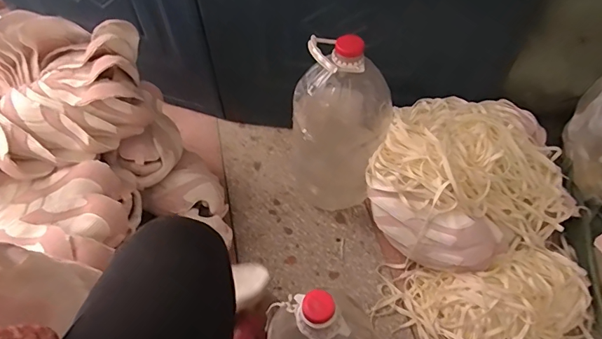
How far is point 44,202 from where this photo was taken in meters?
0.67

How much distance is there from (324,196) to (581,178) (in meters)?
0.57

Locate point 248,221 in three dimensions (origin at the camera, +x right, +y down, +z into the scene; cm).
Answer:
(-12.4, 12.3, 97.2)

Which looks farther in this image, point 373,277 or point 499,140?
point 373,277

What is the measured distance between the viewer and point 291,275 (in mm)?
891

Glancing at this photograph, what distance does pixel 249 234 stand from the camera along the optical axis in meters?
0.95

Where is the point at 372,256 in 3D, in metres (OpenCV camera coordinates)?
(0.161, 0.196, 0.932)

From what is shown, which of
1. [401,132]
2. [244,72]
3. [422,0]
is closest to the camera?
[422,0]

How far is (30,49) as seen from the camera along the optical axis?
2.545 feet

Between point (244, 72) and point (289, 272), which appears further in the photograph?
point (244, 72)

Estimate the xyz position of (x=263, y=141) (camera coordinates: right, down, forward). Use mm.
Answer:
(-102, -76, 1105)

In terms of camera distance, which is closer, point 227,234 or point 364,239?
point 227,234

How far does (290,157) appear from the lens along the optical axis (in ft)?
3.51

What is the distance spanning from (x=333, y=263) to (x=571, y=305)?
0.46m

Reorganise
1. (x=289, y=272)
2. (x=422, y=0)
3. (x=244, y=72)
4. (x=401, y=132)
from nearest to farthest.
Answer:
(x=422, y=0)
(x=401, y=132)
(x=289, y=272)
(x=244, y=72)

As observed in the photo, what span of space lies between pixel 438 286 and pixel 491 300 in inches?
4.17

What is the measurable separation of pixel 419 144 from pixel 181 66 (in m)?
0.64

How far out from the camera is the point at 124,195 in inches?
30.28

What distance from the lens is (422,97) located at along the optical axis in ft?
2.79

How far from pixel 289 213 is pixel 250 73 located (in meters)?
0.36

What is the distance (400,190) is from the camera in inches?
30.41

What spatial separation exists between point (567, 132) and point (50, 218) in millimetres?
1047

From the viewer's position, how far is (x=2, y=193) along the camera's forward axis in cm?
67.1
